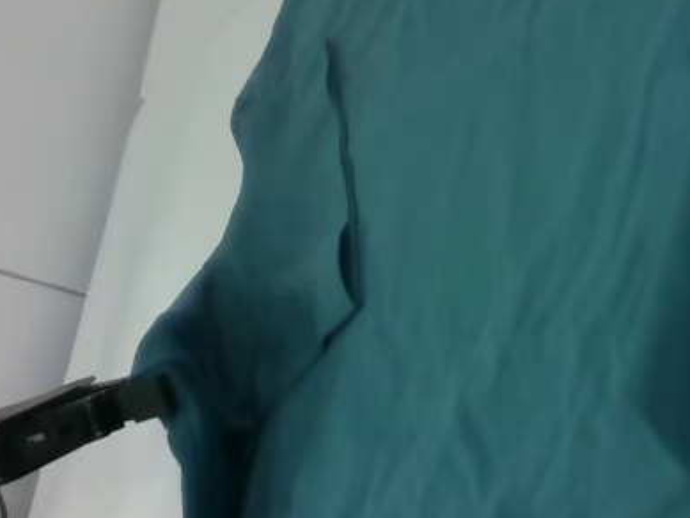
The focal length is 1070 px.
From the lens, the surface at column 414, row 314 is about 17 inches away.
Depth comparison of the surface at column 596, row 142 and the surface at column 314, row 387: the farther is the surface at column 314, row 387.
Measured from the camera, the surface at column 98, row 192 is 40 inches away.
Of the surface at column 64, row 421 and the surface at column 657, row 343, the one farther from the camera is the surface at column 64, row 421.
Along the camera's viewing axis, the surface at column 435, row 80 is 18 inches out.
